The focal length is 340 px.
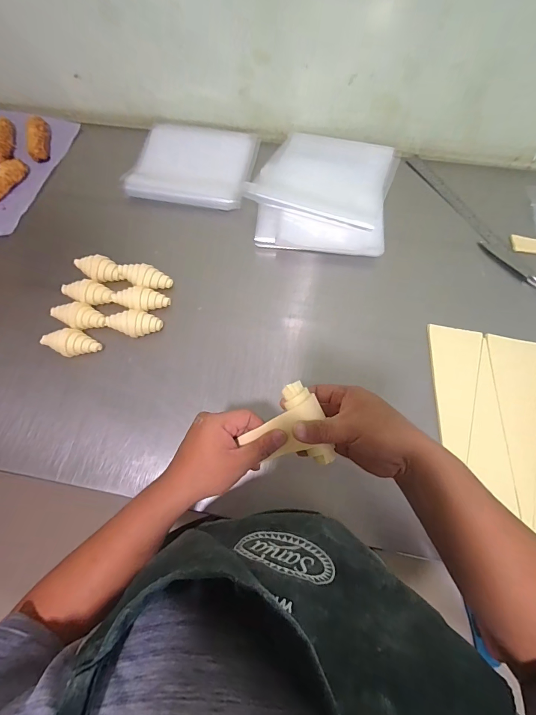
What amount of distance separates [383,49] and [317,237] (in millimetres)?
345

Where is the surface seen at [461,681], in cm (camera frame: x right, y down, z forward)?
(11.9, 19.9, 21.0)

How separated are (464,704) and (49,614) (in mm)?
352

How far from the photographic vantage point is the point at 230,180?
771mm

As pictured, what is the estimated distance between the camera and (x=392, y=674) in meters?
0.211

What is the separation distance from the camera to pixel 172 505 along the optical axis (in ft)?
1.125

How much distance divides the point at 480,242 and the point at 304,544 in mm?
663

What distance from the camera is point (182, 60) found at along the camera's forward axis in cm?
69.3

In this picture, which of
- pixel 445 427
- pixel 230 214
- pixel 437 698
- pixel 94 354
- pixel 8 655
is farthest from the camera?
pixel 230 214

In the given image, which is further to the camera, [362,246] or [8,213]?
[8,213]

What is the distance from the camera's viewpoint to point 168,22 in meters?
0.645

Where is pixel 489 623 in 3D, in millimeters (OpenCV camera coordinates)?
(204, 244, 315)

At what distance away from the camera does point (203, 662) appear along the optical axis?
0.206 m

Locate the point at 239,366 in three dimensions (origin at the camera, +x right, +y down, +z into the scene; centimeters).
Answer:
(-5.0, 1.6, 60.9)

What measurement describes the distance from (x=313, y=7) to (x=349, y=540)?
0.810m

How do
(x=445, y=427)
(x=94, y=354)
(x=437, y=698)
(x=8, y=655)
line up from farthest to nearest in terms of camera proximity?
(x=94, y=354) → (x=445, y=427) → (x=8, y=655) → (x=437, y=698)

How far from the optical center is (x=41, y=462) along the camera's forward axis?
0.554 meters

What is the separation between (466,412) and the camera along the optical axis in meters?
0.555

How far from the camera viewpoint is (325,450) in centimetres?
36.0

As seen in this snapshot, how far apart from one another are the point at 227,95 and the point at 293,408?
0.721m

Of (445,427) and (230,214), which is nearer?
(445,427)

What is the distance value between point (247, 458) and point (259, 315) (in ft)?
1.121
